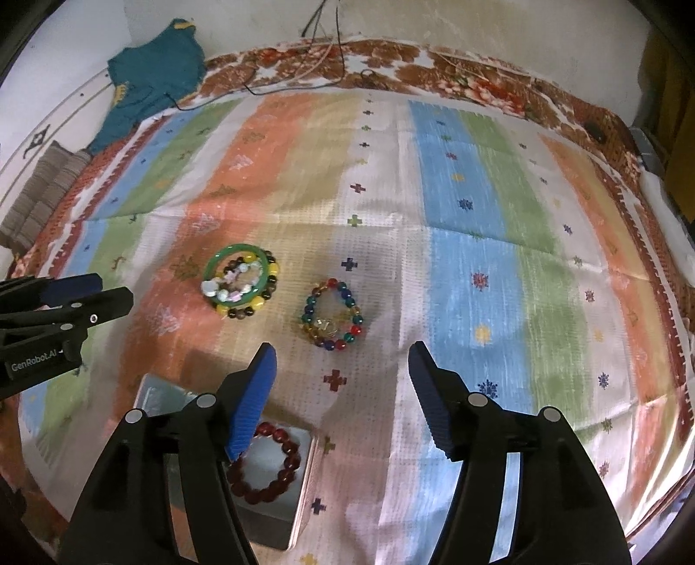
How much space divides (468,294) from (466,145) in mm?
298

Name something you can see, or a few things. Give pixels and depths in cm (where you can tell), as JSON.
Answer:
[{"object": "small open tin box", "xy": [300, 487], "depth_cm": 16.9}, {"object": "dark red bead bracelet", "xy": [272, 461]}, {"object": "multicoloured bead bracelet", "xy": [332, 315]}, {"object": "striped cloth", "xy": [469, 209], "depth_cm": 31.3}]

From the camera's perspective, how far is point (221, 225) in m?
0.303

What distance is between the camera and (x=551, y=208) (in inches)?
12.80

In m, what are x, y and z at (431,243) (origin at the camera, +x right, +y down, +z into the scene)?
(0.093, -0.045, 0.281)

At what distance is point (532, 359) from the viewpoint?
220mm

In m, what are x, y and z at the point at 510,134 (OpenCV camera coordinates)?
(0.358, -0.328, 0.435)

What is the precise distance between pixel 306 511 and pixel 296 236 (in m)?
0.276

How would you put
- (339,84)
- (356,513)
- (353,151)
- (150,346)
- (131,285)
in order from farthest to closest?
(339,84) → (353,151) → (131,285) → (150,346) → (356,513)

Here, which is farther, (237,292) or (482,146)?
(482,146)

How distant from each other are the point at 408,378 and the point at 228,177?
356 mm

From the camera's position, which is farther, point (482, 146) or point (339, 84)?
point (339, 84)

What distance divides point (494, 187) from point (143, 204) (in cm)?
55.1

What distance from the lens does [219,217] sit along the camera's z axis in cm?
30.9

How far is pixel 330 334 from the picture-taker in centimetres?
23.9

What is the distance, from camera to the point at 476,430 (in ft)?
0.206

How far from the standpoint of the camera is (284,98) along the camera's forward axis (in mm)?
472

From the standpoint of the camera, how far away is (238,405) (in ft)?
0.250
